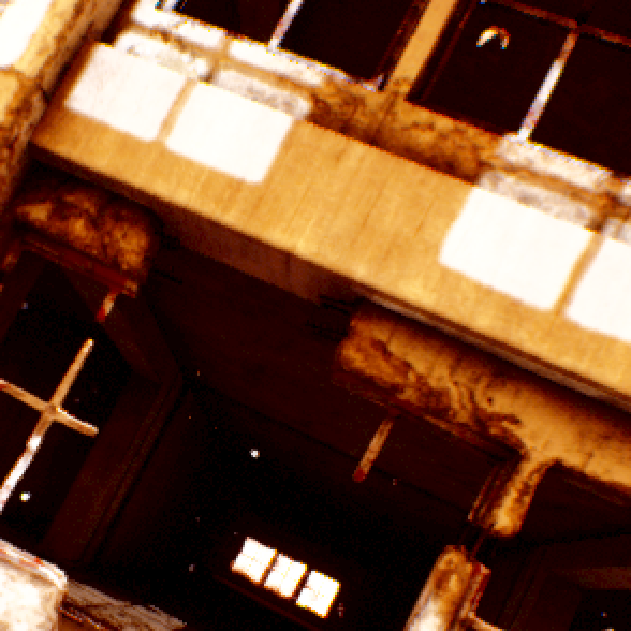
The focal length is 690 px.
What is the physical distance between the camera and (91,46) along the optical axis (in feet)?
12.9

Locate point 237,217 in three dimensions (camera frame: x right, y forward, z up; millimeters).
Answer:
(-418, 3600, 459)

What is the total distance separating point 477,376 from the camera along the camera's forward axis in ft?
11.5

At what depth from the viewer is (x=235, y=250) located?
374cm

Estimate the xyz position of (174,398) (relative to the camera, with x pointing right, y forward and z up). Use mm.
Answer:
(-1805, 8556, -1060)

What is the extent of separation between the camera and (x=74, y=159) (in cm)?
369

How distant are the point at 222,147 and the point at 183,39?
0.80 meters

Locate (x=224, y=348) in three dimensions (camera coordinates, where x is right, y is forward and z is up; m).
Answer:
(-0.89, 6.53, -0.34)

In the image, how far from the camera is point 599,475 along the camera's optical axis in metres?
3.36

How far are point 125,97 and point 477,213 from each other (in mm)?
1900

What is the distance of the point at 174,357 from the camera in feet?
25.4

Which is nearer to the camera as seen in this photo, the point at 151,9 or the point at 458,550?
the point at 458,550

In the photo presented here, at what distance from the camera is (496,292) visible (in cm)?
351

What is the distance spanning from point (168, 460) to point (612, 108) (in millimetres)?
6319

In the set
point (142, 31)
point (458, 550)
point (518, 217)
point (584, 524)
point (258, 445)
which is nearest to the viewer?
point (458, 550)

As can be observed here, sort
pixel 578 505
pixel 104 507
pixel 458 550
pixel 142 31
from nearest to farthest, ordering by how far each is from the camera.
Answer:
1. pixel 458 550
2. pixel 142 31
3. pixel 578 505
4. pixel 104 507

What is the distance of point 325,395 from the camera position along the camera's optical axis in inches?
253

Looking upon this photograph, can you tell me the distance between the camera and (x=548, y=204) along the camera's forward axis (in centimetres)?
383

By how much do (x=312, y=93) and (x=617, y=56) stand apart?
325 cm

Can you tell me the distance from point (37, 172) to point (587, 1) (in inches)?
120

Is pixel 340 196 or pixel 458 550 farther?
pixel 340 196

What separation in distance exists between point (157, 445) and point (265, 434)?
1594mm

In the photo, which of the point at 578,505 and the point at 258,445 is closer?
the point at 578,505
